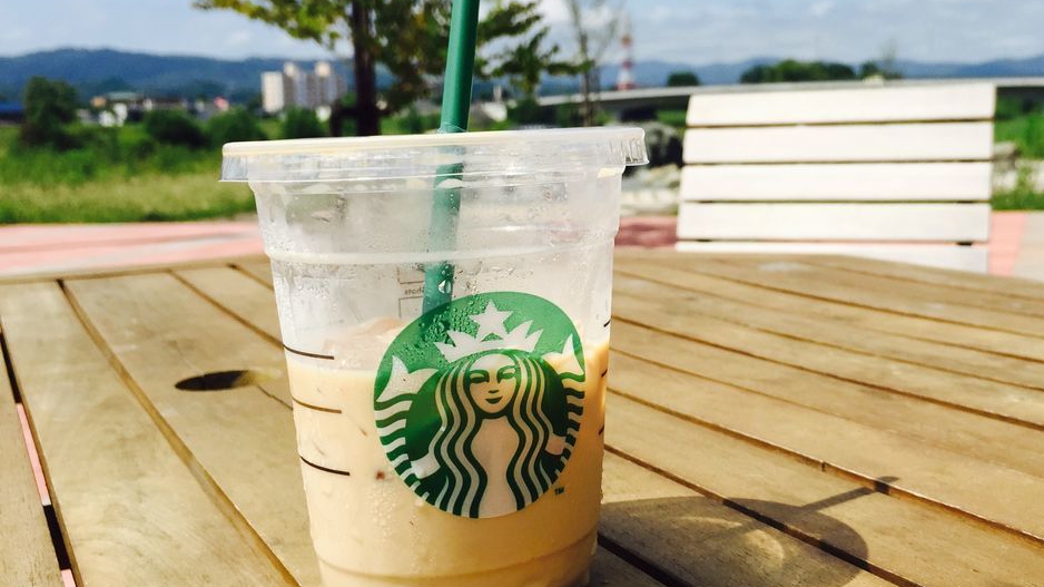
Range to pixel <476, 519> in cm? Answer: 36.0
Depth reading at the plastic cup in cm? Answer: 35.3
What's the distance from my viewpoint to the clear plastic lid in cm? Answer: 35.2
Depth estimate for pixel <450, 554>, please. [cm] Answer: 36.1
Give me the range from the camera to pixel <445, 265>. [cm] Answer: 35.7
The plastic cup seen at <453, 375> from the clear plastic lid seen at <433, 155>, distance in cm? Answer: 4.9
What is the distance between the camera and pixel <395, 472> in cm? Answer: 35.7
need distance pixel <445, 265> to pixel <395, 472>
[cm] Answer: 4.8
